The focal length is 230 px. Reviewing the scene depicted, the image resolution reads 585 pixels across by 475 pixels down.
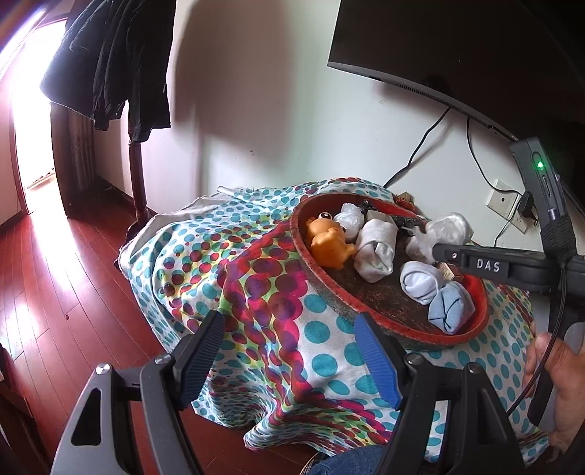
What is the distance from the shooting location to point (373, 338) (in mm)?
92

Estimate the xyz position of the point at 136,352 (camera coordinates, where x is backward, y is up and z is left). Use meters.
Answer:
(-0.629, -0.368, 0.562)

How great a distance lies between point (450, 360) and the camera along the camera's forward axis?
0.185 meters

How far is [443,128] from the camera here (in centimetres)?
40.5

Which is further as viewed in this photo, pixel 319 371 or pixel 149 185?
pixel 149 185

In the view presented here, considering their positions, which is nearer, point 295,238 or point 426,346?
point 426,346

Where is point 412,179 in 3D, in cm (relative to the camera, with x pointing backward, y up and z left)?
(-51.6, 19.7, -33.2)

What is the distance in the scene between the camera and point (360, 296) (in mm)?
246

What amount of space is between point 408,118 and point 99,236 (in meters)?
1.636

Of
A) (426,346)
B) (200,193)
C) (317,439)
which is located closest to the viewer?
(426,346)

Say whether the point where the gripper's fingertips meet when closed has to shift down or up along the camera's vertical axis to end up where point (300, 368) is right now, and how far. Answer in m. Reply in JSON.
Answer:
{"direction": "down", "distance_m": 0.080}

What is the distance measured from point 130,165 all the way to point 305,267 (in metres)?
0.920

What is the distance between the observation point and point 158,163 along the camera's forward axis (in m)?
0.988

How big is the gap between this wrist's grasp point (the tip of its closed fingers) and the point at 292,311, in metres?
0.087

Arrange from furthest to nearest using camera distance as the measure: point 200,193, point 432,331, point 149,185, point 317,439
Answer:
1. point 149,185
2. point 200,193
3. point 317,439
4. point 432,331

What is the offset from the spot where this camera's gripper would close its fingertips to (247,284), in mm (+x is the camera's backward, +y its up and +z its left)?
(-107, 0, 44)

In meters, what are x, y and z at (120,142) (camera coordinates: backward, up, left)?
(-1.128, 0.791, 1.205)

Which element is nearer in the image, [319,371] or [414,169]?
[319,371]

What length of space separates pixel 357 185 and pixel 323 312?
1.233ft

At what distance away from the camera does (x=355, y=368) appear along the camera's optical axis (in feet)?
0.577

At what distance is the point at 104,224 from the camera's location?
3.742 ft

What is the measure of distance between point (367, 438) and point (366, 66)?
709 mm

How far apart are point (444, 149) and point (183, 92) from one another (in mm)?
986

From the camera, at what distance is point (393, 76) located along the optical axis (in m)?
0.334

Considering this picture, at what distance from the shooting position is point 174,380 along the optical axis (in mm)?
65

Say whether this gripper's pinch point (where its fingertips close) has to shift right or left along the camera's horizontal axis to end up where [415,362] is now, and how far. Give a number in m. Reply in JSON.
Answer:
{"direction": "right", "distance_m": 0.049}

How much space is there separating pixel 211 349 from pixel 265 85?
2.442 feet
